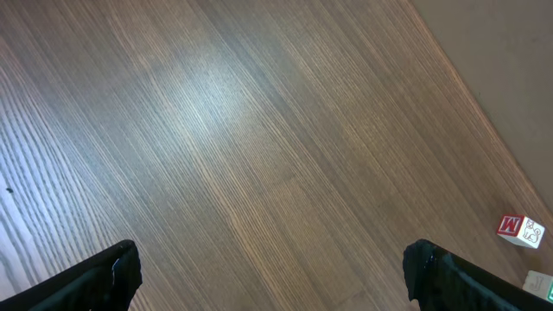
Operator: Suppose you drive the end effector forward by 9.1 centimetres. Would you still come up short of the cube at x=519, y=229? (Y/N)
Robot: Y
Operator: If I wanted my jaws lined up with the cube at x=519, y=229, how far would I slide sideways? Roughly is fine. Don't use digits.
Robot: right by thirty-one centimetres
